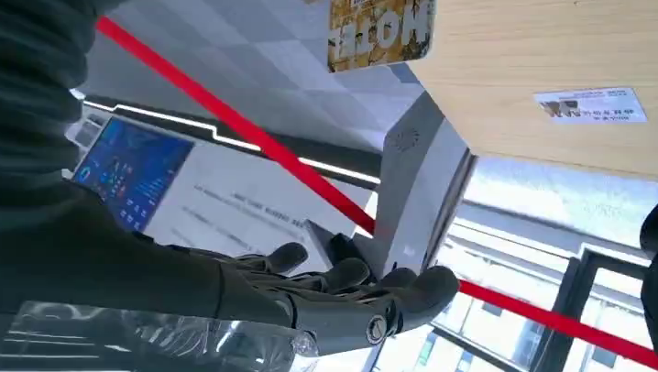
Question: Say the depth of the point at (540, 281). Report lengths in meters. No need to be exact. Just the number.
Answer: 3.48

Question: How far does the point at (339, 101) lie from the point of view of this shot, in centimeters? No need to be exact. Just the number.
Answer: 283

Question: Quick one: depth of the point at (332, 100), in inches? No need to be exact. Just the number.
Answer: 113

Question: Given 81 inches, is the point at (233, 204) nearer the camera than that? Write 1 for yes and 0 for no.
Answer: 0

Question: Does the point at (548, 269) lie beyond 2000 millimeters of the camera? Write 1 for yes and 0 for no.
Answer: 1

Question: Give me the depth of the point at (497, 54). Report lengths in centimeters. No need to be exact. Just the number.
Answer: 36

